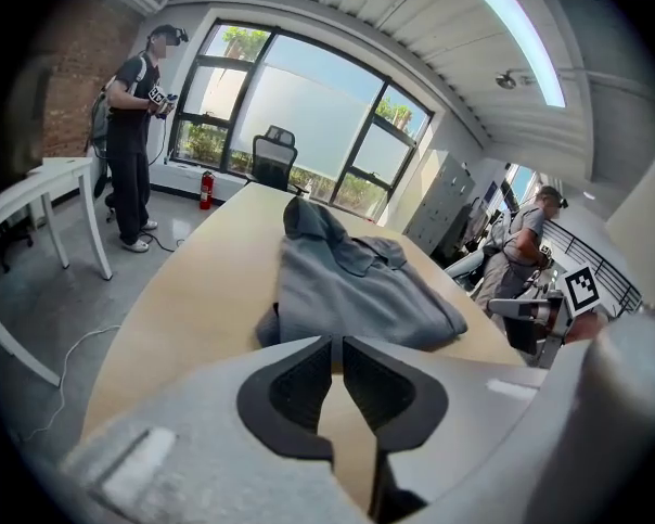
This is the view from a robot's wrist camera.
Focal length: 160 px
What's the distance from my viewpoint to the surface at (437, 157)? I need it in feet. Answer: 5.5
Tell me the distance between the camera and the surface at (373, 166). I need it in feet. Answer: 7.4
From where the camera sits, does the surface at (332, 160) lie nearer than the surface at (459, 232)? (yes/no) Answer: Yes
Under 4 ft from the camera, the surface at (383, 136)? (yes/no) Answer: No
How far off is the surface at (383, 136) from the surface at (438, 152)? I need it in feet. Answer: 2.8
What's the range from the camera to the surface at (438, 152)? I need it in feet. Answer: 5.4
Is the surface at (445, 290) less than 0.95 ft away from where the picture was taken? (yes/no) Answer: No
